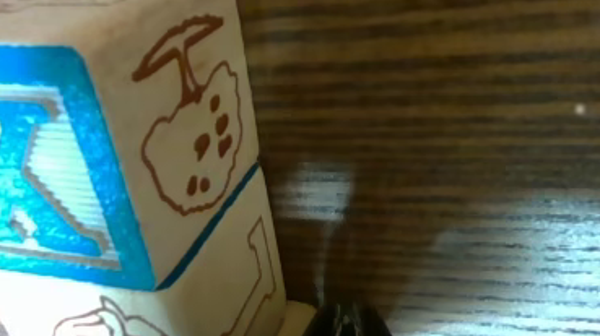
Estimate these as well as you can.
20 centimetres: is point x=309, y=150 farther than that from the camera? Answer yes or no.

No

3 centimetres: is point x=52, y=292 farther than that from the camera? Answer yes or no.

Yes

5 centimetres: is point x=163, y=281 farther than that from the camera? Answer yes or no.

Yes

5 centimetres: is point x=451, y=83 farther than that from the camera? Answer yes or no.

Yes

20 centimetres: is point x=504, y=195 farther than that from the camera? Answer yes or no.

No

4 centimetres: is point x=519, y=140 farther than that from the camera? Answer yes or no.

Yes

